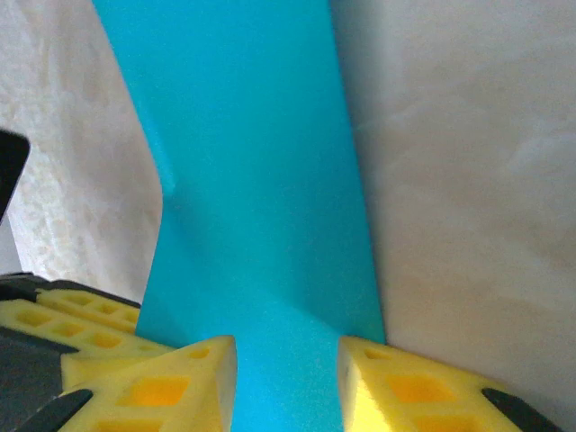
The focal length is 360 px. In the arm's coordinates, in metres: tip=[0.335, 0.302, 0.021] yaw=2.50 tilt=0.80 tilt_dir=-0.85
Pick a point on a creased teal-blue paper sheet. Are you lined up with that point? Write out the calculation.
Creased teal-blue paper sheet: at (263, 258)
Spot straight below the gripper: (311, 339)
Offset right in the image ≈ -0.018 m
Offset up in the image ≈ 0.020 m
Image right, in the arm's axes = (cos(yaw), sin(yaw)) = (cos(2.50), sin(2.50)) = (-0.801, 0.598)
Image up, in the arm's axes = (-sin(yaw), cos(yaw)) = (-0.598, -0.801)
Move = offset right * image right + offset up * image up = -0.018 * (-0.801, 0.598) + 0.020 * (-0.598, -0.801) = (0.002, -0.027) m
Goal = tip + move = (0.335, 0.302) + (0.002, -0.027) = (0.337, 0.275) m
Distance to move = sqrt(0.002^2 + (-0.027)^2) = 0.027 m
Lined up (within 0.02 m)? 0.027 >= 0.02, so no
